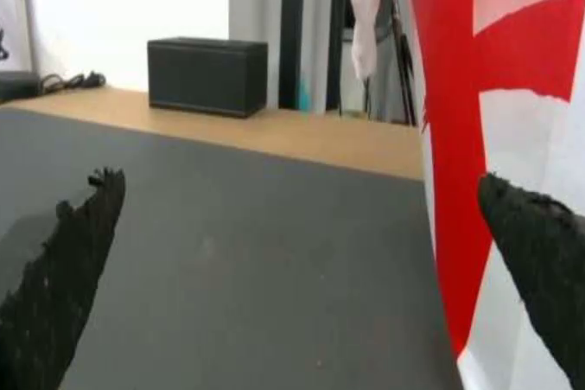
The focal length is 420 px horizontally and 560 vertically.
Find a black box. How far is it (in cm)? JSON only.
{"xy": [208, 76], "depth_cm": 76.3}
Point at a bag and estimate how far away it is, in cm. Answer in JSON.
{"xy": [541, 46], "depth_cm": 17.0}
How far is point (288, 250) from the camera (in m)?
0.38
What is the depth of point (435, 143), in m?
0.22
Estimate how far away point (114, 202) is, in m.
0.12
